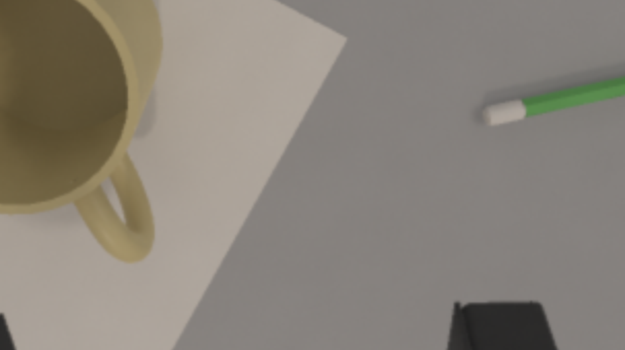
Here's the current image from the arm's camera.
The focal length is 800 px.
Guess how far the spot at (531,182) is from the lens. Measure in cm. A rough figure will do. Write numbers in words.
thirty-three centimetres
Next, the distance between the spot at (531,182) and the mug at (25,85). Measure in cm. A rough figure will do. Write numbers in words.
twenty centimetres
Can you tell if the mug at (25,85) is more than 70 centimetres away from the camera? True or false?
false
